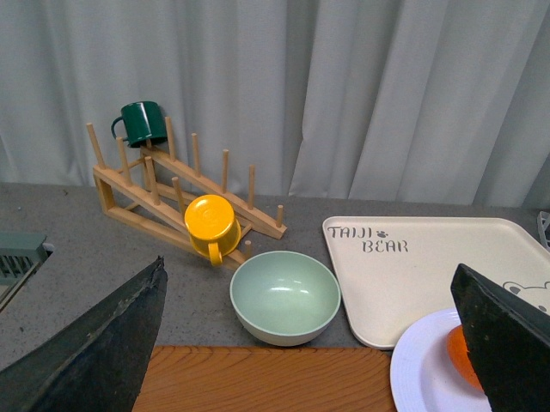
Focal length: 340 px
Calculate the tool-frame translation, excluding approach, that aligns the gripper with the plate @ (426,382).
153 millimeters right; 275 millimeters down
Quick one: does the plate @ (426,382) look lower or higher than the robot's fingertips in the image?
Lower
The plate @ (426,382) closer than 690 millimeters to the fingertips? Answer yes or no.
Yes
